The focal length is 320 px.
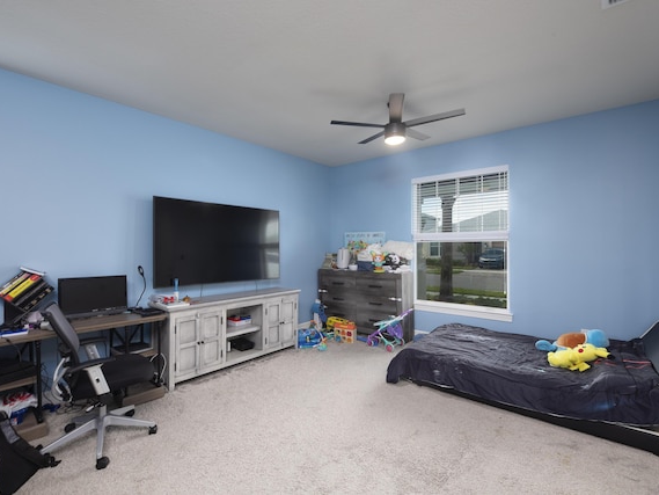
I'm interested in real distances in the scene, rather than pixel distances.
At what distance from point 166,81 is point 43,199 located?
4.73ft

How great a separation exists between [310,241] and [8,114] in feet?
11.9

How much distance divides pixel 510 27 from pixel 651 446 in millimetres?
2828

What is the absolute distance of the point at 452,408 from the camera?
263 cm

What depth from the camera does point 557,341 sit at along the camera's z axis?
3082 millimetres

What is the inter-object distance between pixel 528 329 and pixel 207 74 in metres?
4.25

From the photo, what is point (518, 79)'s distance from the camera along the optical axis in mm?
2650

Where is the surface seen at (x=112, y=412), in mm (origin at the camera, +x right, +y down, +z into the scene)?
(-1619, 1229, 2360)

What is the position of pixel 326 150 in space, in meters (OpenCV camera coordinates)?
(-0.05, -1.41, 4.60)

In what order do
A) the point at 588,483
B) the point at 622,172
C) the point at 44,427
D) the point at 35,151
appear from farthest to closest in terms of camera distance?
the point at 622,172, the point at 35,151, the point at 44,427, the point at 588,483

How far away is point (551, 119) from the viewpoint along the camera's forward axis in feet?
11.6

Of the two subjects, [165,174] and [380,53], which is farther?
[165,174]

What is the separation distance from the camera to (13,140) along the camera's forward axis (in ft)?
8.30

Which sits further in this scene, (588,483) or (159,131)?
(159,131)

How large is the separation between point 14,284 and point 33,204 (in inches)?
26.3

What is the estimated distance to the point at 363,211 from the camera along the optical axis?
16.9ft

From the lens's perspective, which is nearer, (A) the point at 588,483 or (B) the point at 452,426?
(A) the point at 588,483

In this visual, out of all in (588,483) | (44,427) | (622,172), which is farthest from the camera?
(622,172)

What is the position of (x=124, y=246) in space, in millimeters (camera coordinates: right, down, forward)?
(-2030, -11, 3127)

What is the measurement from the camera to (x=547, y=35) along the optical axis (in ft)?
6.90

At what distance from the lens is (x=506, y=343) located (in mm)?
3253

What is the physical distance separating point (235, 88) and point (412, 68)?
1522 millimetres

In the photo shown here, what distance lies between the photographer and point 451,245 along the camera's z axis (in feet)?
14.4
